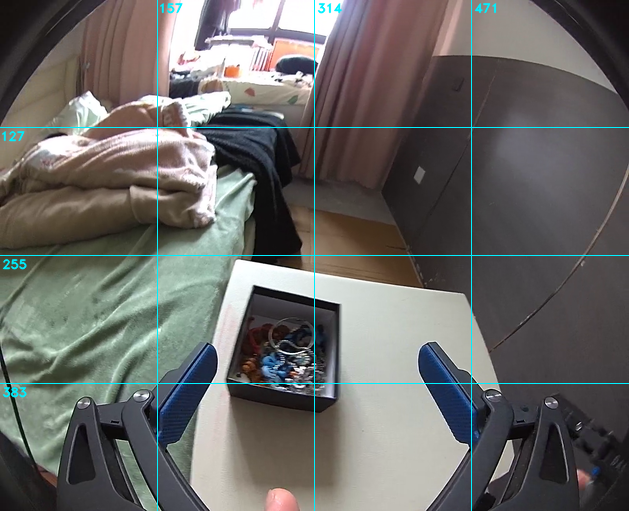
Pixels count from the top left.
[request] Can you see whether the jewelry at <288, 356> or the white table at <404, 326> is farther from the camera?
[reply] the white table
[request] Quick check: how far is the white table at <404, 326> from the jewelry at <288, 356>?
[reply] 189 mm
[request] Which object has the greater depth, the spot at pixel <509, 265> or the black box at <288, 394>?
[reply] the spot at pixel <509, 265>
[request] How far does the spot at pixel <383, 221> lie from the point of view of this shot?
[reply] 1418 mm
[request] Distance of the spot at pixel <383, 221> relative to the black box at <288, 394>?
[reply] 1367 mm
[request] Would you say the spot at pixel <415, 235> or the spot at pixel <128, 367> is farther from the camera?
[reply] the spot at pixel <415, 235>
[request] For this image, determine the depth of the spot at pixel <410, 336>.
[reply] 330 mm
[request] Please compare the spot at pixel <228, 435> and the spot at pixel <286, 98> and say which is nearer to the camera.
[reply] the spot at pixel <228, 435>
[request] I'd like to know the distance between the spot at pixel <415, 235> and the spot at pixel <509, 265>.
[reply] 636 mm
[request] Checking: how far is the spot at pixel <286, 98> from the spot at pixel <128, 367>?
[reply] 1592 mm
